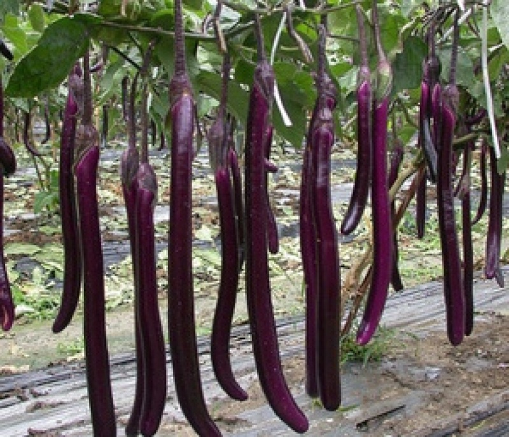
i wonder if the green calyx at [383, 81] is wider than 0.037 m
no
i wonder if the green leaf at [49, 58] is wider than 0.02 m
yes
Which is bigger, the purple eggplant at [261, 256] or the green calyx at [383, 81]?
purple eggplant
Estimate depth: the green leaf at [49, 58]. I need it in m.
1.37
